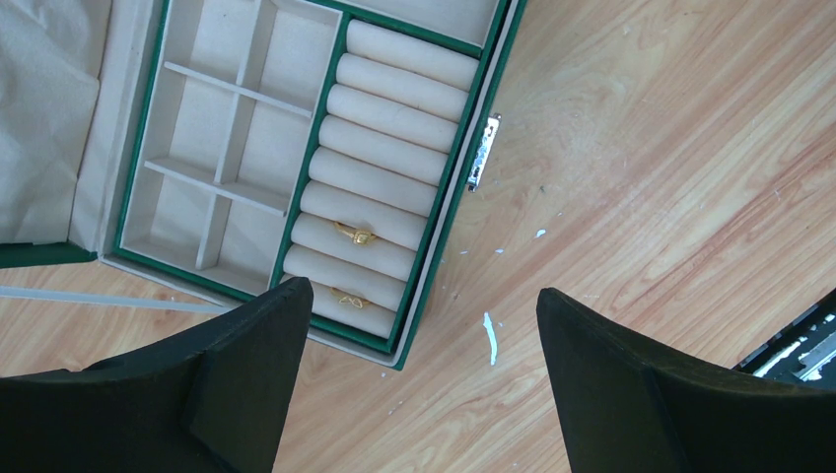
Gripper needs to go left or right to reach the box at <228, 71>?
left
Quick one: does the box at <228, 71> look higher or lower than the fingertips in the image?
Higher
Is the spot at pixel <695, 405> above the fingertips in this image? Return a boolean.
False
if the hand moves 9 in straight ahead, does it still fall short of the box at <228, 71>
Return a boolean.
False
